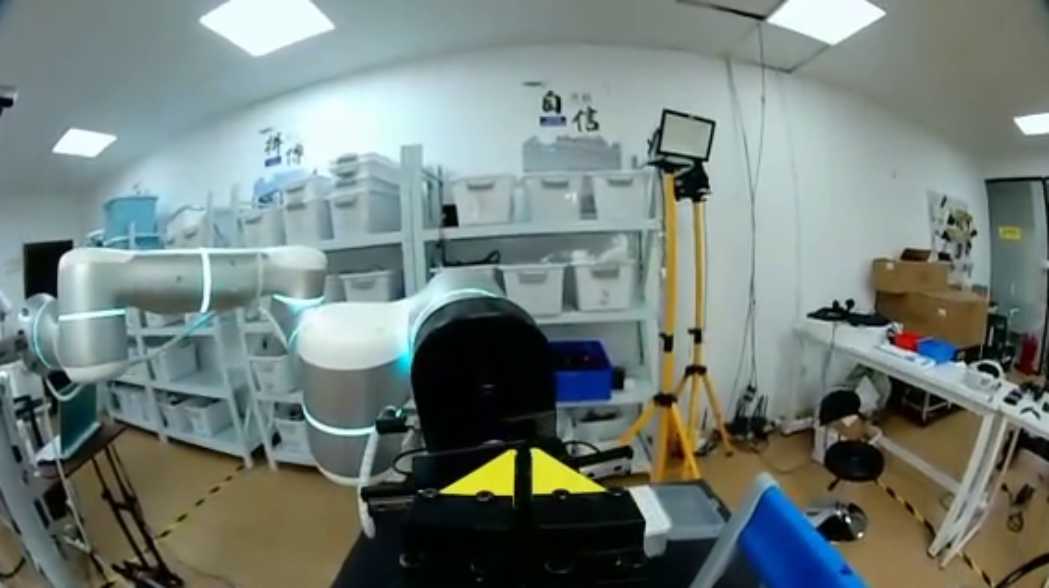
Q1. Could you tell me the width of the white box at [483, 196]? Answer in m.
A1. I'd estimate 0.26 m.

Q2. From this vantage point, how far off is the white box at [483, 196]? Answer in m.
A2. Depth: 1.73 m.

